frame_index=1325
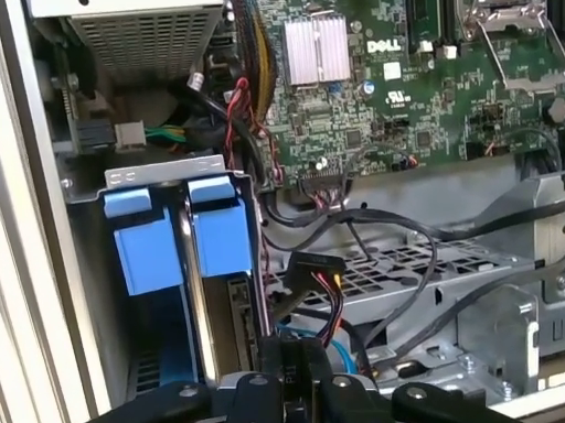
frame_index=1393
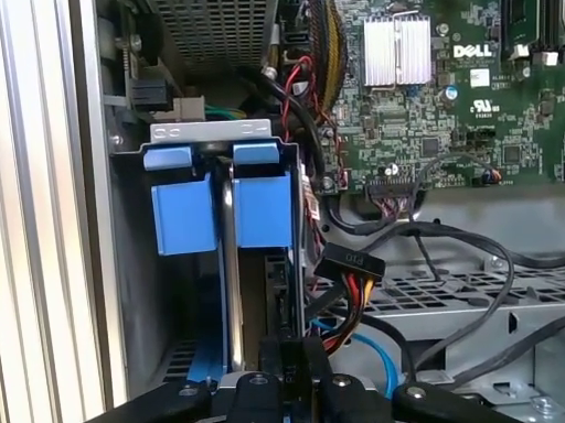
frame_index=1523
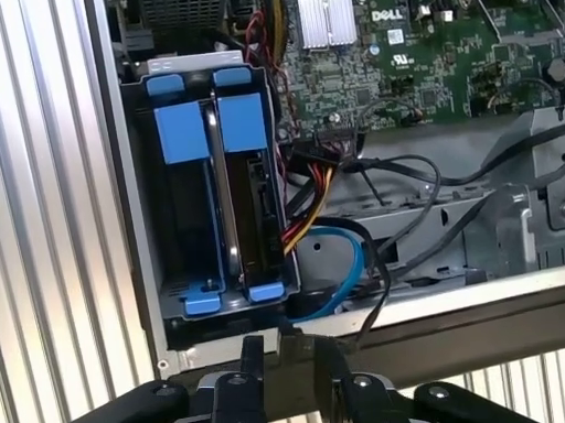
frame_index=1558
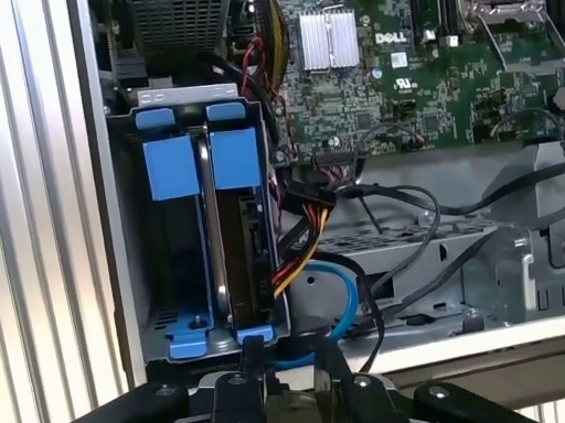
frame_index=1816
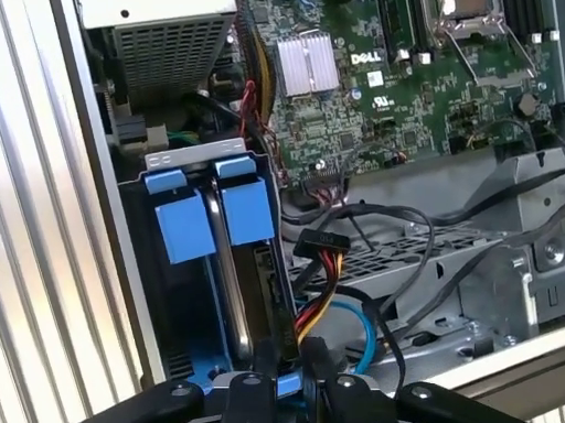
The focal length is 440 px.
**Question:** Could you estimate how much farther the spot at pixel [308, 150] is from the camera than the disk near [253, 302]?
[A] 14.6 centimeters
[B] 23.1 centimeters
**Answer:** A

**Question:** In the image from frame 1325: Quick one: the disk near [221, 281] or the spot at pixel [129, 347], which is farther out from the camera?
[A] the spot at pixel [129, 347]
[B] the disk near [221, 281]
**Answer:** A

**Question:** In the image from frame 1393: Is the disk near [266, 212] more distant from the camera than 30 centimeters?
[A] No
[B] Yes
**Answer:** A

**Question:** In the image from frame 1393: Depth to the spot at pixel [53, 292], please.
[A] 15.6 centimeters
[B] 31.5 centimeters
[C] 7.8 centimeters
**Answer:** B

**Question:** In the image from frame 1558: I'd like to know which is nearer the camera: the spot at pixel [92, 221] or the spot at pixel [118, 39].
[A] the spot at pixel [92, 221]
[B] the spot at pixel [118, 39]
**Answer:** B

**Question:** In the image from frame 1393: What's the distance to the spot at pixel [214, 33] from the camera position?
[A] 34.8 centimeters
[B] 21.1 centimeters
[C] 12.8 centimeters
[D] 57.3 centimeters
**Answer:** B

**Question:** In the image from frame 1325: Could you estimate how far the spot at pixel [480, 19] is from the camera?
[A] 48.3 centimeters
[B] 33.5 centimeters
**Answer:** B

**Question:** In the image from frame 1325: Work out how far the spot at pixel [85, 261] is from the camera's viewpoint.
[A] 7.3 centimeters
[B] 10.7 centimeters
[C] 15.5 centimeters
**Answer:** C

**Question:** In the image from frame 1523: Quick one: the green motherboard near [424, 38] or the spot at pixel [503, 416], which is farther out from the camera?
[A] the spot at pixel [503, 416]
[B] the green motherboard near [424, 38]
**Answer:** B

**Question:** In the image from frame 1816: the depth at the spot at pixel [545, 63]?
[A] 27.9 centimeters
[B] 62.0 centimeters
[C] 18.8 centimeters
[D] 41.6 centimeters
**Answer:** D

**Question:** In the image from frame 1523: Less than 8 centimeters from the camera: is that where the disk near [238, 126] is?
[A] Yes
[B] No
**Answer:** B

